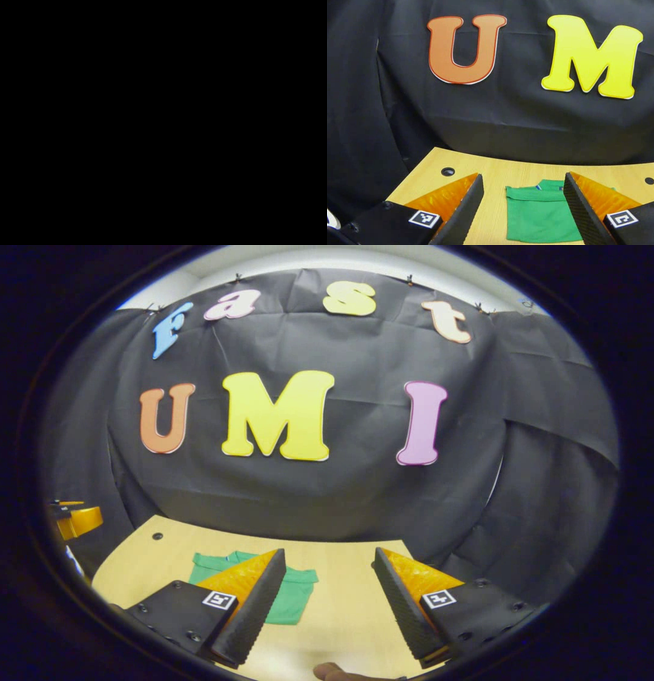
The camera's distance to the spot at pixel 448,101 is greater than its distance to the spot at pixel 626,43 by 254 mm.
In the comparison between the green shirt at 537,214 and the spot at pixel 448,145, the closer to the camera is the green shirt at 537,214.
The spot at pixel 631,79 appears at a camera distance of 422 mm.
